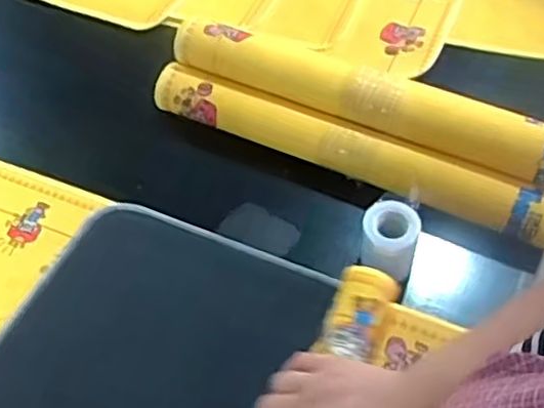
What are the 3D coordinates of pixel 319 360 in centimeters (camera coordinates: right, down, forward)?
(3.8, 12.7, 54.7)

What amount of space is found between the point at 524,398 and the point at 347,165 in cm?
44.1

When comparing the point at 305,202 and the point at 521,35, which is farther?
the point at 521,35

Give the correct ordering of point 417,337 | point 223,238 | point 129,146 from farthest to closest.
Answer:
point 129,146 → point 223,238 → point 417,337

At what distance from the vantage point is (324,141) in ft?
2.477

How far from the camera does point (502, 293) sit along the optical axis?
705mm

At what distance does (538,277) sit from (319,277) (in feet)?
0.730

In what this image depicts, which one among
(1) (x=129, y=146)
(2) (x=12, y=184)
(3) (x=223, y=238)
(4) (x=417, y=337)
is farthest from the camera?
(1) (x=129, y=146)

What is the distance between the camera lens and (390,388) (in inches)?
19.98

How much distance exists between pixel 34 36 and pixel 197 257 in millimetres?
491

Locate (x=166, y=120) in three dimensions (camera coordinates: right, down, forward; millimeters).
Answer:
(-134, -106, 859)

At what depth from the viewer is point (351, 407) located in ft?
1.628

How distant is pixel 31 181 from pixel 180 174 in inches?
6.70

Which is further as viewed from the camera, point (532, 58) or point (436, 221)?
point (532, 58)

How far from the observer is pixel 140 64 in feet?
3.004

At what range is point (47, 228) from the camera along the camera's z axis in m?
0.732

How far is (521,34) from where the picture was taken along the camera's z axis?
915mm

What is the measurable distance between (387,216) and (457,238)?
0.106 meters

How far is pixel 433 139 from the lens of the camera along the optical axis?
27.88 inches

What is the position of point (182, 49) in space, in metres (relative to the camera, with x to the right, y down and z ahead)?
(-0.106, -0.184, 0.807)

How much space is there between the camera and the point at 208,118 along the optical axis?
0.817 metres

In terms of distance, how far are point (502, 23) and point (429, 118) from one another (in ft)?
1.045

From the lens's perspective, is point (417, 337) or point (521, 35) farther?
point (521, 35)
